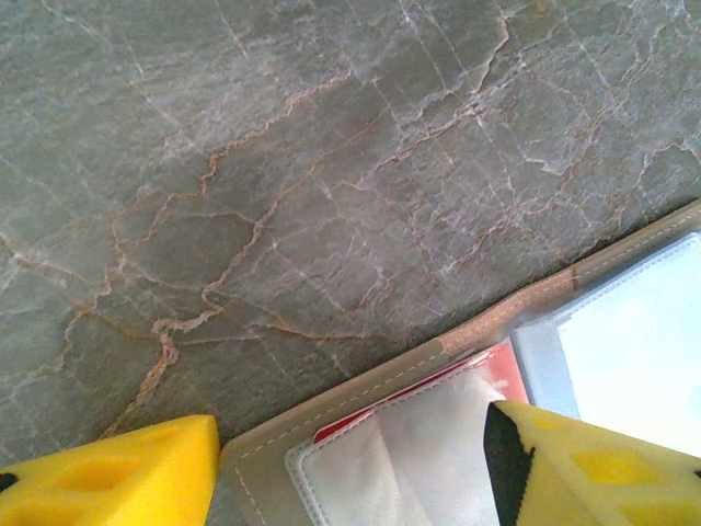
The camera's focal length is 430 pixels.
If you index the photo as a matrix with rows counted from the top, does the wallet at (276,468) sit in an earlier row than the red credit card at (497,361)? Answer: no
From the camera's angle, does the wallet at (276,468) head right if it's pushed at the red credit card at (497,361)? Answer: yes
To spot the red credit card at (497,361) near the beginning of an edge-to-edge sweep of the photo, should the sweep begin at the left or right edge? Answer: right
